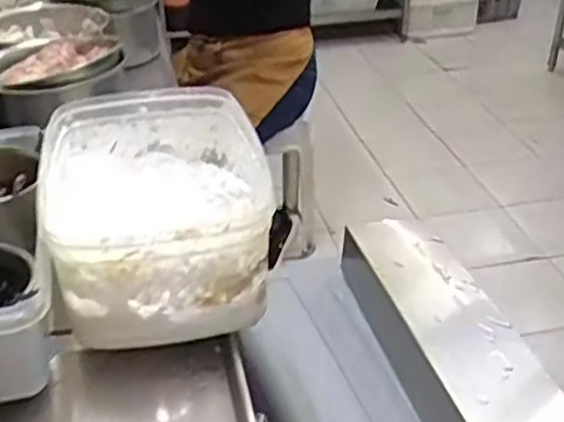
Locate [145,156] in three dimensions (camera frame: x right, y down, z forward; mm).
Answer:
(-157, -63, 835)

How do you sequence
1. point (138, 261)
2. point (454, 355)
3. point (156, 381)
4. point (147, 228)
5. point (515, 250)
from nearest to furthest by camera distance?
point (138, 261) → point (156, 381) → point (147, 228) → point (454, 355) → point (515, 250)

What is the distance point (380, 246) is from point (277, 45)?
2.440 feet

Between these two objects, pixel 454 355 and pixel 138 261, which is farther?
pixel 454 355

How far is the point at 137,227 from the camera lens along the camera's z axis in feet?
2.53

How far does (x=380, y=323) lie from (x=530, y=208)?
1556mm

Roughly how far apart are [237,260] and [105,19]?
1.996 ft

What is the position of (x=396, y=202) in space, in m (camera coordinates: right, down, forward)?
(0.360, -0.026, 2.285)

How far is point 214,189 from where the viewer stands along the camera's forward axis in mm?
741

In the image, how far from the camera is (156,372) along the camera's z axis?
2.212 feet

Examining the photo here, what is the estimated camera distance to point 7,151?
0.78 meters

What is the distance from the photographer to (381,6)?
2804 millimetres

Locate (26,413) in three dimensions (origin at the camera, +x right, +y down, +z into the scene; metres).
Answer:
(-0.219, 0.174, 0.619)

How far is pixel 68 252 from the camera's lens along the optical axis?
58.8cm

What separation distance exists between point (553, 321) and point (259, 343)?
1.42 m

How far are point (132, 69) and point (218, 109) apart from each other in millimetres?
508

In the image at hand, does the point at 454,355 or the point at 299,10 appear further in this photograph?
the point at 299,10

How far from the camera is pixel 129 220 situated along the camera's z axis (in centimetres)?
79.2

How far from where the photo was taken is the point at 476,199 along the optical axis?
2.30 metres

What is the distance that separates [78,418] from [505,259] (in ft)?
5.69

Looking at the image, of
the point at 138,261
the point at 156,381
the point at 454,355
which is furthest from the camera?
the point at 454,355

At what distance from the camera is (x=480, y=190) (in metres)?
2.31

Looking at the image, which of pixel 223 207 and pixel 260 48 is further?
pixel 260 48
